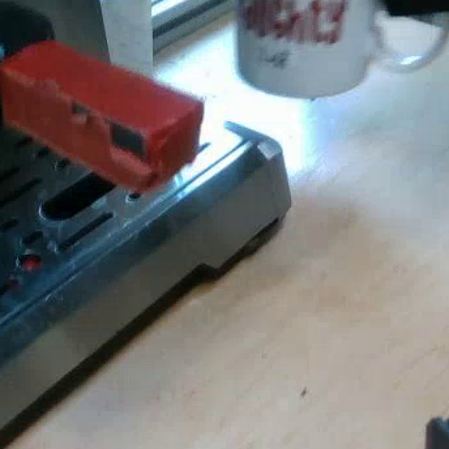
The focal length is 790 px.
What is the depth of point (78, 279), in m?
0.34
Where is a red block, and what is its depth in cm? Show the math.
Location: (99, 108)
Opposite edges: (74, 162), (116, 65)
Size in pixels = sqrt((116 - 74)^2 + (162 - 65)^2) = 106 px
Physical size: about 2.4 cm
Distance from the camera = focal length * physical size / size in pixels = 790 * 2.4 / 106 = 17.9 cm
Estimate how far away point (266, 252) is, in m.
0.43
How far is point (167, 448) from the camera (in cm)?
33.7
